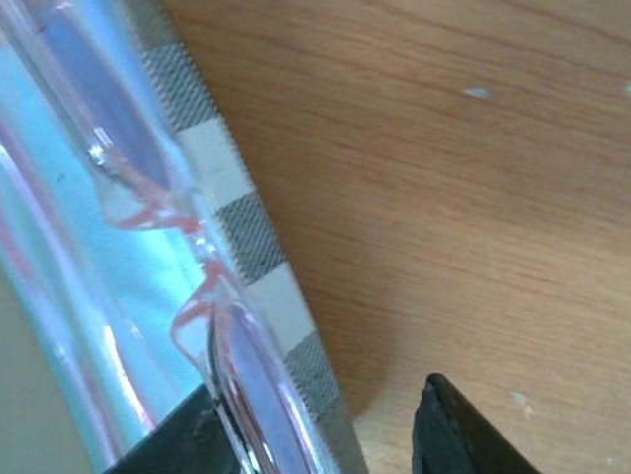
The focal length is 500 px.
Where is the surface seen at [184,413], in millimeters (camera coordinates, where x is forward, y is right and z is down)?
(75, -20, 27)

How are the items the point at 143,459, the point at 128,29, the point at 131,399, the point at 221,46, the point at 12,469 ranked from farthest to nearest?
the point at 12,469 → the point at 131,399 → the point at 221,46 → the point at 128,29 → the point at 143,459

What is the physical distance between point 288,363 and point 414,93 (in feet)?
0.231

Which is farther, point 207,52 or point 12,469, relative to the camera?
point 12,469

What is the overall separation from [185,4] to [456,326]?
110 millimetres

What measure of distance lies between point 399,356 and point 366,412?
21 mm

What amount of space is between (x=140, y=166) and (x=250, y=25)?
1.74 inches

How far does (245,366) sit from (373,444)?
0.065 metres

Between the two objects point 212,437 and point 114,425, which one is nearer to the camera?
point 212,437

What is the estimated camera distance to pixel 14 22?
118 mm

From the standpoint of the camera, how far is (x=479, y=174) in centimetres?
12.3

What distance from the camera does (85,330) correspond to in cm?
14.7

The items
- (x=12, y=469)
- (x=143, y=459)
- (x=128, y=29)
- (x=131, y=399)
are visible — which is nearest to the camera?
(x=143, y=459)

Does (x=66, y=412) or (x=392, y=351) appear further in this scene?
(x=66, y=412)

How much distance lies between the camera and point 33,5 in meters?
0.114

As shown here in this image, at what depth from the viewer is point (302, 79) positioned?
0.405 feet

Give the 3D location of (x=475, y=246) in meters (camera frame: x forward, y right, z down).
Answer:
(0.128, 0.042, 0.002)

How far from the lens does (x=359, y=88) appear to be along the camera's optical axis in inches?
4.80

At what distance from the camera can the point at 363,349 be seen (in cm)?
14.1

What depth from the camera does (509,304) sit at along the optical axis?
0.131 m

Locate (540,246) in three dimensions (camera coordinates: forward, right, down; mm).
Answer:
(126, 58, 2)

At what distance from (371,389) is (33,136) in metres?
0.115

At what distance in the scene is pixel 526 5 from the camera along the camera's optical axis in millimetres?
111
